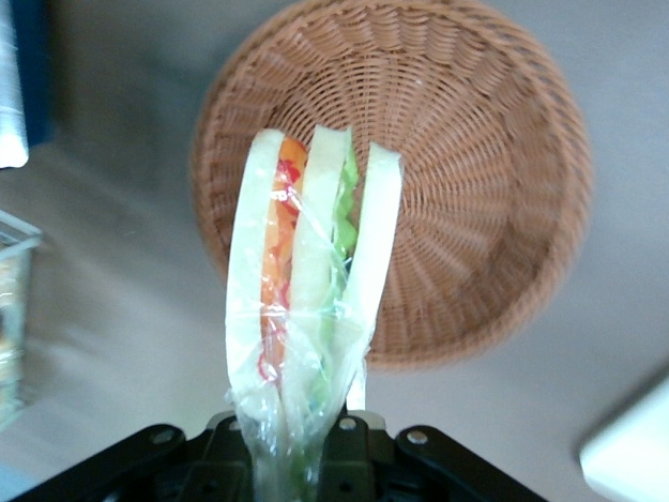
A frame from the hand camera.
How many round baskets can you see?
There is one round basket.
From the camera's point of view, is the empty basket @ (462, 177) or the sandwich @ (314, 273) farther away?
the empty basket
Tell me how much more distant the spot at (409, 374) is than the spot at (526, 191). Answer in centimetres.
11.7 cm
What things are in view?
Wrapped sandwich, round basket, black gripper, grey surface, partly visible items at the edges
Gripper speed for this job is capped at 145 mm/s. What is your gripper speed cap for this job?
145 mm/s
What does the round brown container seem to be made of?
It seems to be made of woven wicker.
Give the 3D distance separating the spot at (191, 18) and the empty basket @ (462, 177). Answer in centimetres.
25.2 cm
